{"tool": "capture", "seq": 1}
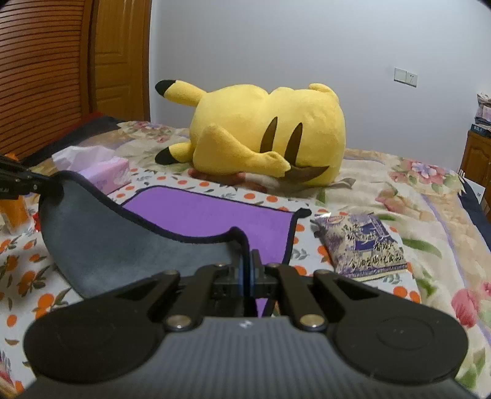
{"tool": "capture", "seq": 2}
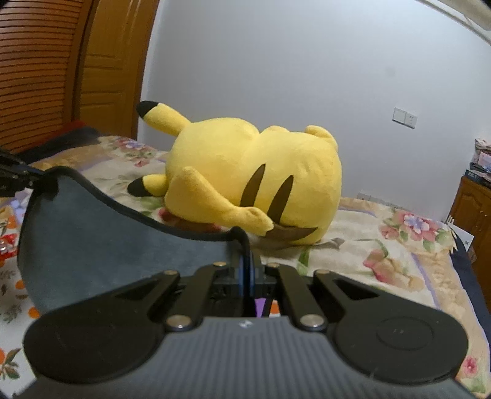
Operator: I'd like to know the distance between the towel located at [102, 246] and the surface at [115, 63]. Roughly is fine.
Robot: About 1744 mm
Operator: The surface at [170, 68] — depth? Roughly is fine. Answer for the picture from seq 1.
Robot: About 1583 mm
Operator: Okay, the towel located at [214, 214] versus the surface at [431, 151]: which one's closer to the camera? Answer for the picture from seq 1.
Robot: The towel located at [214, 214]
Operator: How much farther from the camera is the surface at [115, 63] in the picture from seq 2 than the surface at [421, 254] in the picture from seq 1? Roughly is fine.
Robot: 948 mm
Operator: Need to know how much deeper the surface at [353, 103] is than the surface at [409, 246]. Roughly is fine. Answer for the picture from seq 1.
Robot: About 957 mm
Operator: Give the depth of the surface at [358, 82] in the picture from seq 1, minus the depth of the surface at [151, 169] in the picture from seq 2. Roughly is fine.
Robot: 491 mm
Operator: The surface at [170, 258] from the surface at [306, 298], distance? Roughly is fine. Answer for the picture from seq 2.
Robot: About 129 mm
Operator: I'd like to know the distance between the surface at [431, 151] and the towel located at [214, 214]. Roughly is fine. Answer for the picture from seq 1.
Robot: About 1624 mm
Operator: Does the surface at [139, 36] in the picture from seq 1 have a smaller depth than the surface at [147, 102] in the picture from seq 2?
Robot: No
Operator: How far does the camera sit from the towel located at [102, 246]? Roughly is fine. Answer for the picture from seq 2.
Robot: About 163 mm
